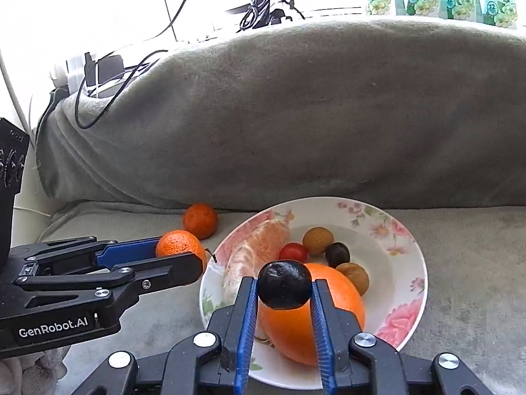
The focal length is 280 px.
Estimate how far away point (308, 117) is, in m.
0.241
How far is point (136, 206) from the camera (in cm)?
38.9
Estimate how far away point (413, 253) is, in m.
0.201
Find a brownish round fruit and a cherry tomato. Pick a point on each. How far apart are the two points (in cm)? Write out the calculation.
Brownish round fruit: at (318, 237), depth ≈ 24.4 cm
Cherry tomato: at (292, 251), depth ≈ 23.9 cm
Gap across the image ≈ 2.5 cm
Depth gap = 24.4 - 23.9 = 0.5 cm
Distance = sqrt(gap across the image^2 + depth gap^2) = sqrt(2.5^2 + 0.5^2) = 2.5 cm
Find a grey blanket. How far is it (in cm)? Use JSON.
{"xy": [406, 111], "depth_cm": 21.4}
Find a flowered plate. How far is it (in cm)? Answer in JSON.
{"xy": [378, 243], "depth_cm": 23.0}
